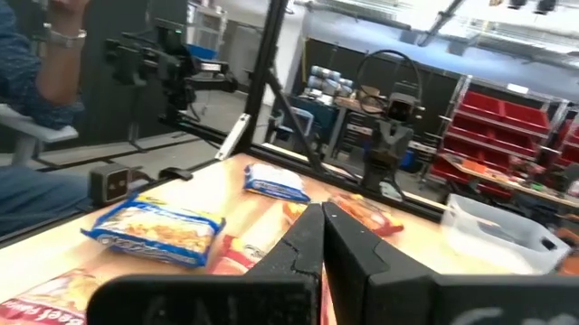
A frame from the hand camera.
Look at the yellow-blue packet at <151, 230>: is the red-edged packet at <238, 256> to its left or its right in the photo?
Right
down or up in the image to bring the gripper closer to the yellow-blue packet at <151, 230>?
Down
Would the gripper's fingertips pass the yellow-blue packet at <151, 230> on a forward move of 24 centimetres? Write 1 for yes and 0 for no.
1
